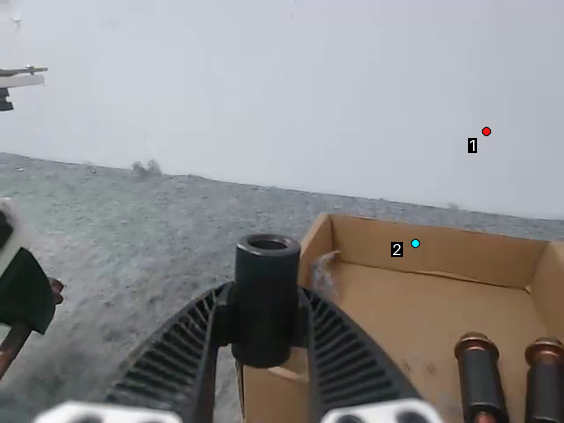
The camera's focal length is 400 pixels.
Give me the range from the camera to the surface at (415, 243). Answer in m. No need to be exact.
It's roughly 0.30 metres from the lens.
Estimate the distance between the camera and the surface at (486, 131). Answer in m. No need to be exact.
It's 0.38 metres away.
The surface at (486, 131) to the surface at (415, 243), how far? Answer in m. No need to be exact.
Looks like 0.16 metres.
